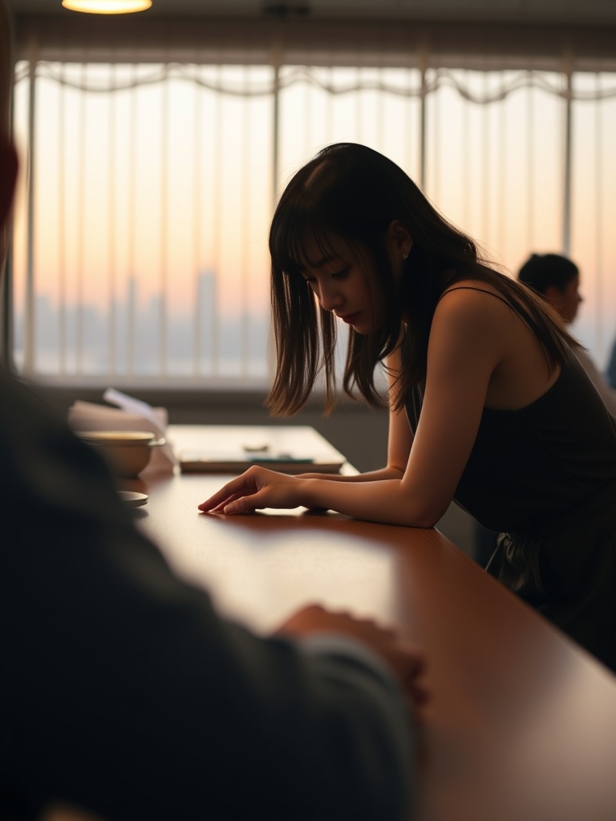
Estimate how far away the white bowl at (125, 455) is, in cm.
181.6
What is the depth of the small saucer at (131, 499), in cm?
150.8
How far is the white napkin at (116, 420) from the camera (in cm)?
210.2
